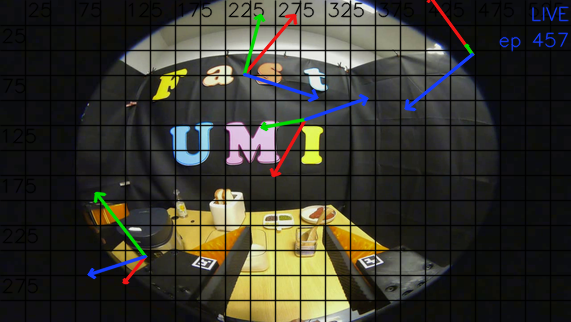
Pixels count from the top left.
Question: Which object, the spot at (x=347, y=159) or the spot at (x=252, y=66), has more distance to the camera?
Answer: The spot at (x=347, y=159), it's more distant.

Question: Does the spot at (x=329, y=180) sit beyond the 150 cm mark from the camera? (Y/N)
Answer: N

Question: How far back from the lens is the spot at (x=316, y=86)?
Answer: 102.9 cm, roughly.

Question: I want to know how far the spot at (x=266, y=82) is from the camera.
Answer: Close to 89.8 cm.

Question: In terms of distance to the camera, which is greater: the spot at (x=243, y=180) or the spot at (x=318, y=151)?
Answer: The more distant is the spot at (x=318, y=151).

